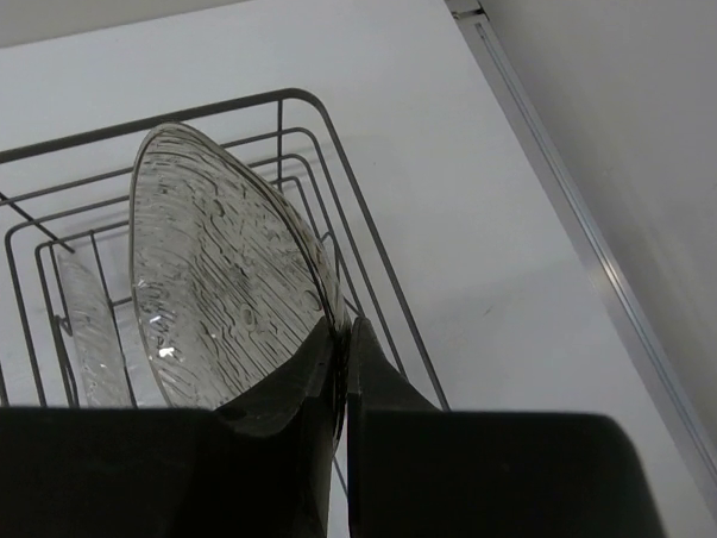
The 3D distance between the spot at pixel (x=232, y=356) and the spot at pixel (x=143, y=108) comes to thirty-three centimetres.
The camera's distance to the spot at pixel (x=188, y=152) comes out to seventeen centimetres.
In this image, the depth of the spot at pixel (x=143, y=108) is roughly forty-two centimetres.
